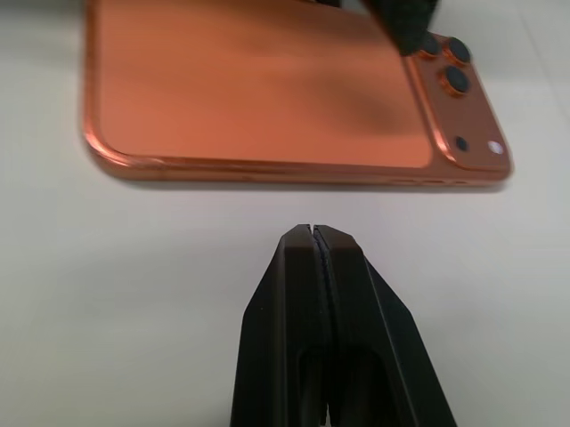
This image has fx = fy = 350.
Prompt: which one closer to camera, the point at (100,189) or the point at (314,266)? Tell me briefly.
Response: The point at (314,266) is nearer the lens.

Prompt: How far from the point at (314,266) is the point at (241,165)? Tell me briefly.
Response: Roughly 0.062 m in a straight line.

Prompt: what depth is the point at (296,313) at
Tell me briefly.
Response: 0.061 m from the camera.

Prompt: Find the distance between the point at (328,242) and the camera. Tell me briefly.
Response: It's roughly 0.079 m from the lens.

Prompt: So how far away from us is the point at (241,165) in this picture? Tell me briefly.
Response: It's roughly 0.123 m from the lens.

